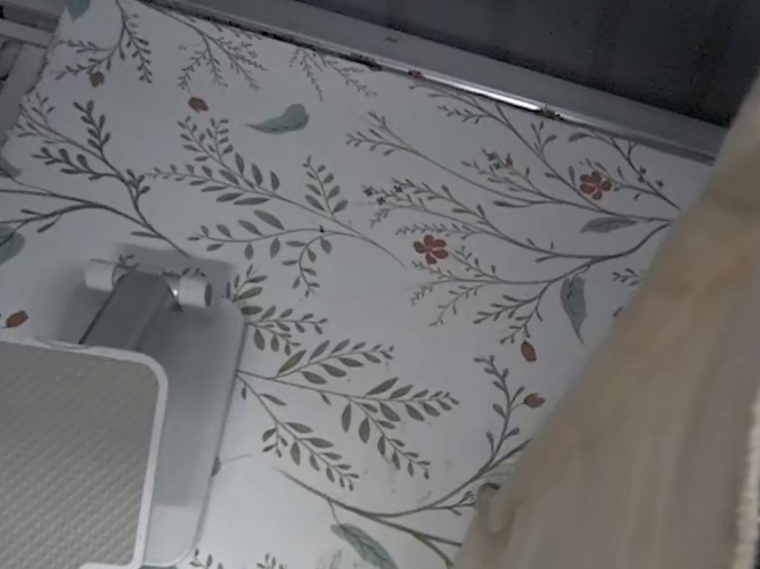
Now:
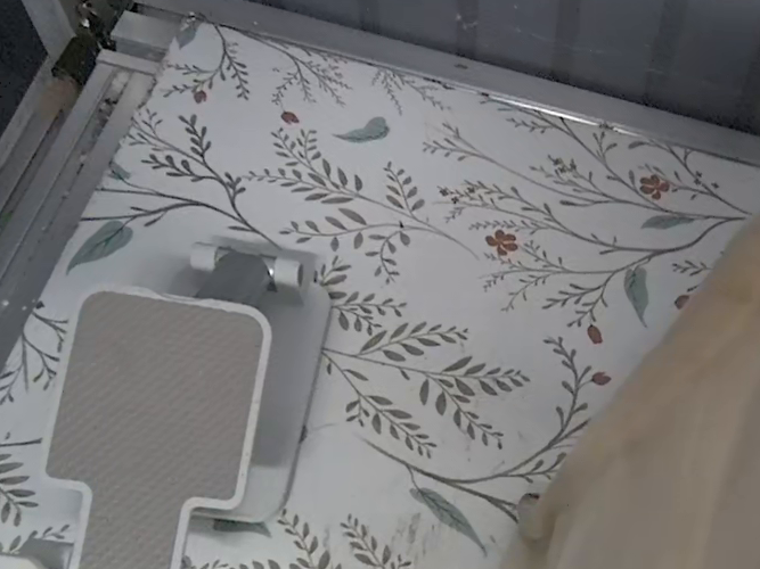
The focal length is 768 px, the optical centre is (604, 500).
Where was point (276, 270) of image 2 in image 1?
[180, 290]
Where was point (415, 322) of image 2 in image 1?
[336, 340]
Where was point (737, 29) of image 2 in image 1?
[687, 10]
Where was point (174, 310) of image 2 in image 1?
[58, 359]
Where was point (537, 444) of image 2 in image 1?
[465, 473]
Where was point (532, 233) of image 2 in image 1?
[464, 238]
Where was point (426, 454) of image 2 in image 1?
[348, 486]
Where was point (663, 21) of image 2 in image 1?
out of view
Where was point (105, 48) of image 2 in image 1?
out of view
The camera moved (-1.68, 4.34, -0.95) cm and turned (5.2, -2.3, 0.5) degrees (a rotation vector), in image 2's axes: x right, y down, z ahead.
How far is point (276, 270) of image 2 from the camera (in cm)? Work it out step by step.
In image 1: (180, 290)
Lens distortion: small, but non-square pixels can throw off triangulation
Depth by eye ~ 32.6 cm
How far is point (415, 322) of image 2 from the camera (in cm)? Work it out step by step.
In image 1: (336, 340)
Lens distortion: small, but non-square pixels can throw off triangulation
Depth by eye ~ 35.7 cm
